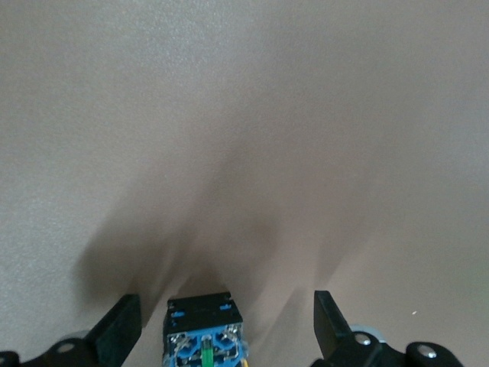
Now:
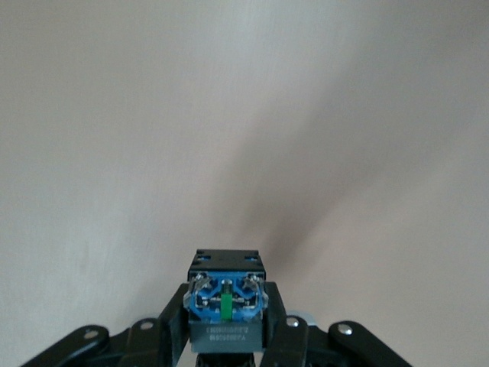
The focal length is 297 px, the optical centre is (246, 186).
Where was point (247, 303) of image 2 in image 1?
moved
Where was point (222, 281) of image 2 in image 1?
moved
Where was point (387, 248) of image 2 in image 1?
[399, 19]
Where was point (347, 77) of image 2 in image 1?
out of view
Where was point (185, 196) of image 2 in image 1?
out of view
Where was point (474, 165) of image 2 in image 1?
out of view
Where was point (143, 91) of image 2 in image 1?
out of view
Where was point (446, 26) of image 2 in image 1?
out of view
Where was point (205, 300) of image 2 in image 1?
moved
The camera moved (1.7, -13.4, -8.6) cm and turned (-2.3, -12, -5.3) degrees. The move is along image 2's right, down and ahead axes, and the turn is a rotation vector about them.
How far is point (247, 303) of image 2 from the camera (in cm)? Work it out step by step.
In image 1: it moved, so can't triangulate
Estimated depth ≈ 12.2 cm
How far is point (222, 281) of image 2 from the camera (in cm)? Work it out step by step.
In image 1: it moved, so can't triangulate
Estimated depth ≈ 12.6 cm
